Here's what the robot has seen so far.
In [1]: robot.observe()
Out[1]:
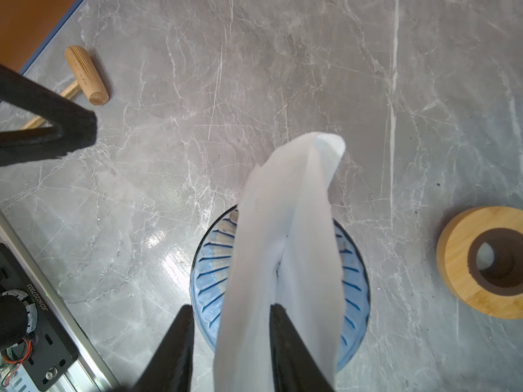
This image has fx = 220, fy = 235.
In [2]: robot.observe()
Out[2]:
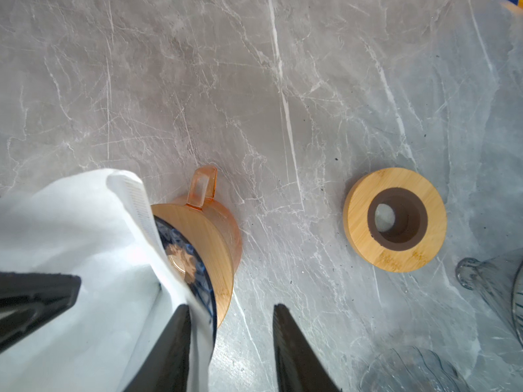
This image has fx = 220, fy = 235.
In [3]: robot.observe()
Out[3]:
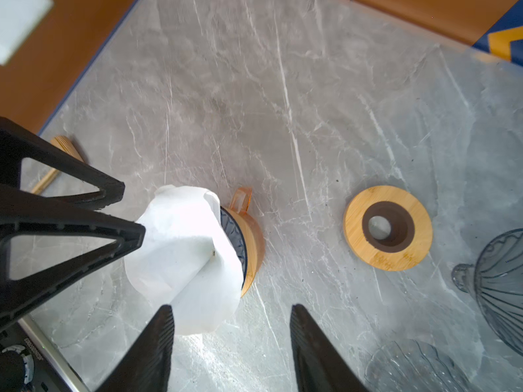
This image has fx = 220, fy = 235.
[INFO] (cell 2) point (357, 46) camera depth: 276 millimeters
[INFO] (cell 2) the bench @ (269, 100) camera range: 265 millimeters
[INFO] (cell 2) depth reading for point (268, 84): 265 millimeters
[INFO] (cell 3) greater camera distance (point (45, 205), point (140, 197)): Point (140, 197)
